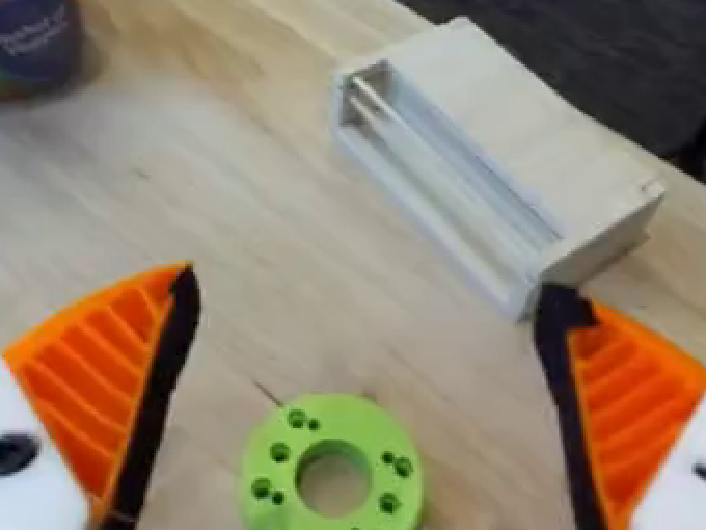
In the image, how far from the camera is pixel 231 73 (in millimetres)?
540

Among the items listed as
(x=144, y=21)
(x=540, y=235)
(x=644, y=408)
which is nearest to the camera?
(x=644, y=408)

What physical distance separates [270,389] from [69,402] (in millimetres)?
265

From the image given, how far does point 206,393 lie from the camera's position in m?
0.402

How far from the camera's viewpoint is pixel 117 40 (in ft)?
1.797

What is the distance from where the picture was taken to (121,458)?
0.452 ft

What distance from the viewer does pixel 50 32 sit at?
1.554 feet

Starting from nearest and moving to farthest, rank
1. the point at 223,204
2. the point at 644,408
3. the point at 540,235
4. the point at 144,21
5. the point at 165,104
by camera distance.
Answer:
1. the point at 644,408
2. the point at 540,235
3. the point at 223,204
4. the point at 165,104
5. the point at 144,21

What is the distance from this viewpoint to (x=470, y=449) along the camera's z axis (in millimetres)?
399

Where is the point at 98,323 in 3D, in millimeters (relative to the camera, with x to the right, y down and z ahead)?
(-56, 13, 166)

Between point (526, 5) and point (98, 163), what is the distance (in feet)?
5.847

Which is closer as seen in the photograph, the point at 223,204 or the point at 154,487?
the point at 154,487

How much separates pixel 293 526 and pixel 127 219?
214mm

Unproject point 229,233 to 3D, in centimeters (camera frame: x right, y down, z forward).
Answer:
(-7.5, -1.9, 46.1)

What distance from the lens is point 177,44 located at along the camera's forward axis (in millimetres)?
551

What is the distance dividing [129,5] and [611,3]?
5.967 ft

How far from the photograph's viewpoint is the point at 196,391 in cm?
40.2

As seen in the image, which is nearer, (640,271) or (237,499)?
(237,499)

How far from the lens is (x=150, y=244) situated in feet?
1.481

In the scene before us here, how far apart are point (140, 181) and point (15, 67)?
0.106 meters

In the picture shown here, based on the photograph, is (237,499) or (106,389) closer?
(106,389)

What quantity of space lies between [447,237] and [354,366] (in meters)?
0.104

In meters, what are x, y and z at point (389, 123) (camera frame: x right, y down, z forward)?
(0.023, -0.092, 0.491)
